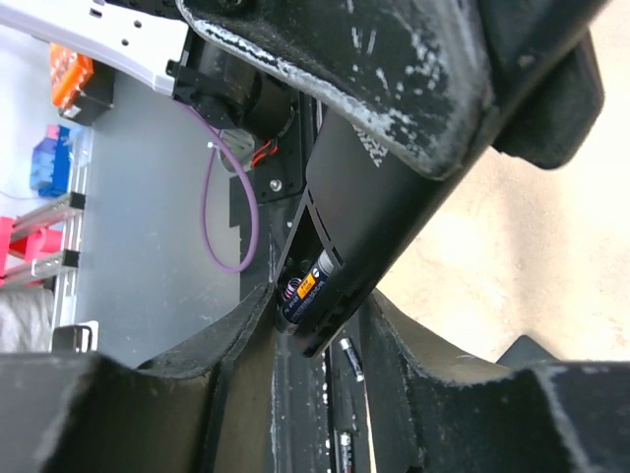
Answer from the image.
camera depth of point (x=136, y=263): 58.2cm
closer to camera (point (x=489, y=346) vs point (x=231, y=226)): Point (x=489, y=346)
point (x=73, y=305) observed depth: 67.7cm
